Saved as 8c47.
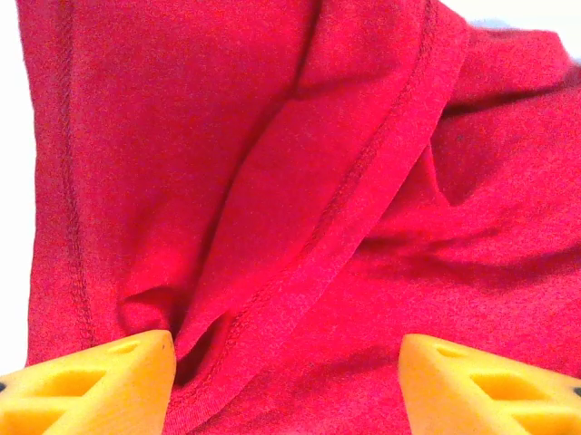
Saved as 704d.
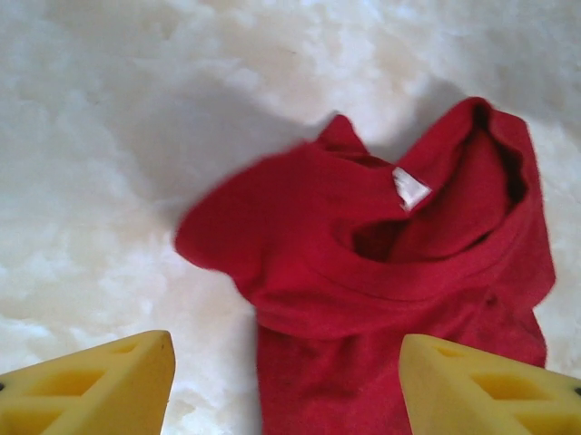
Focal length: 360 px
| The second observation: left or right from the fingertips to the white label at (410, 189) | right |
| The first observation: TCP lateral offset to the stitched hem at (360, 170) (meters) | right by 0.03 |
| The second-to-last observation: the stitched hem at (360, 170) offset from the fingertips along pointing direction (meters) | 0.08 |
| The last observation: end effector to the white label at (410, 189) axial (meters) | 0.12 |
